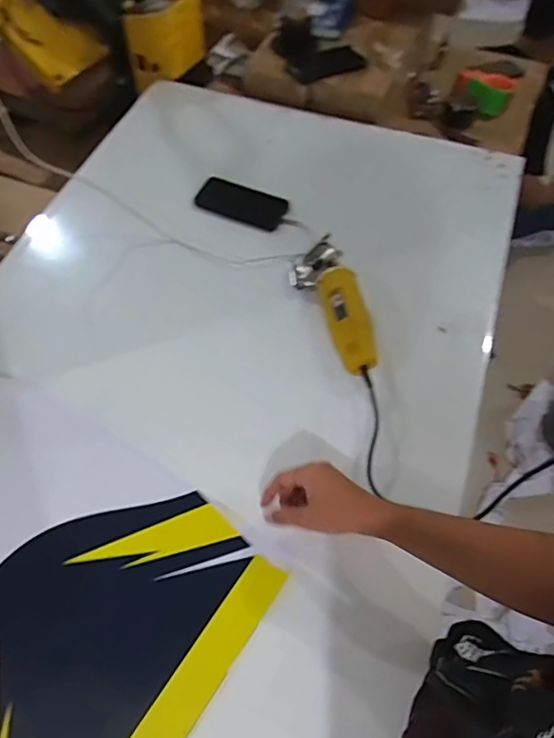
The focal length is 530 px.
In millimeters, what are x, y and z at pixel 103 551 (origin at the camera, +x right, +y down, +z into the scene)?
(-211, 224, 634)

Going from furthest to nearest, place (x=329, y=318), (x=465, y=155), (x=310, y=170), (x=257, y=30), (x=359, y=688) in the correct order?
(x=257, y=30) → (x=310, y=170) → (x=465, y=155) → (x=329, y=318) → (x=359, y=688)

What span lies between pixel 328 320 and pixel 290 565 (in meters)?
0.36

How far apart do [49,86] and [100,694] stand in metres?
1.23

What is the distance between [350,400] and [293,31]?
984 millimetres

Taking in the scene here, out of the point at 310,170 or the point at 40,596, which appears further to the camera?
the point at 310,170

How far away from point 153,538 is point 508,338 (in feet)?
5.19

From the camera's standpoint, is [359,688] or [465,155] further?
[465,155]

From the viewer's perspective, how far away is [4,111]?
1366 mm

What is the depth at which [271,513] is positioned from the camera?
62.6cm

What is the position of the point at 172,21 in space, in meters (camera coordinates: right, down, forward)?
(-0.225, -0.738, 1.206)

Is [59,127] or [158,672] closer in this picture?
[158,672]

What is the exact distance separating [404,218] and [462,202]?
133 millimetres

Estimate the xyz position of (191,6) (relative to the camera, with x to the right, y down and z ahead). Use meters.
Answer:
(-0.182, -0.771, 1.207)

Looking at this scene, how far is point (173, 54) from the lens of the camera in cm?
126.1

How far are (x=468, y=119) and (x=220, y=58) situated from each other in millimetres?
636

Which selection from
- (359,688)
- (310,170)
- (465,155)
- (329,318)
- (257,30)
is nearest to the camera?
(359,688)

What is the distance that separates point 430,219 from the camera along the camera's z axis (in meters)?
1.22

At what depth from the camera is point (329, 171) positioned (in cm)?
118.1

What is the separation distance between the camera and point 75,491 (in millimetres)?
721

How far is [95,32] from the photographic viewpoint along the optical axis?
4.289 feet

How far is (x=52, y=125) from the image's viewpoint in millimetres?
1343

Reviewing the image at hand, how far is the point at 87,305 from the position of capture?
87.1cm
